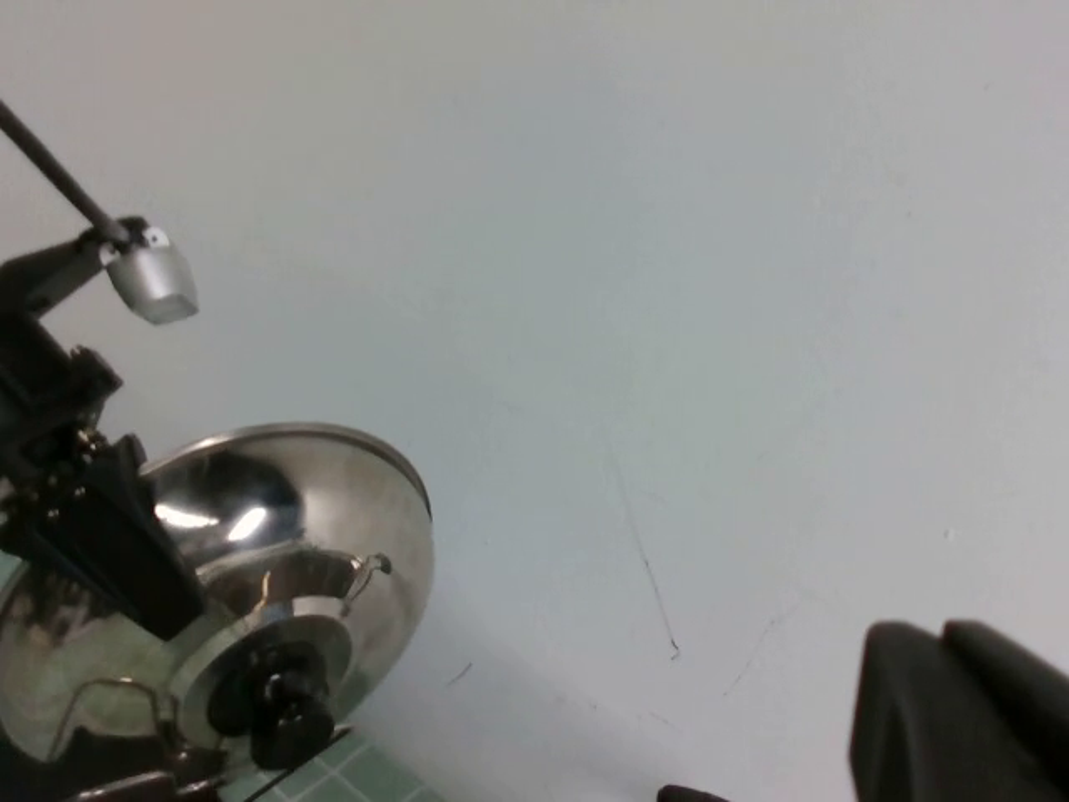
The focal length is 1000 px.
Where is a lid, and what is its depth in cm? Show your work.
Position in the image: (298, 522)
Endpoints: (216, 436), (216, 749)
Size in the image = 749 - 436 = 313 px
True size ≈ 13.0 cm
Depth = focal length * true size / size in the image = 1000 * 13.0 / 313 = 41.5 cm
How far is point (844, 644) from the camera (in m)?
0.54
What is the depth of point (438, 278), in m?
0.61
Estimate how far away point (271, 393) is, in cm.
70.1
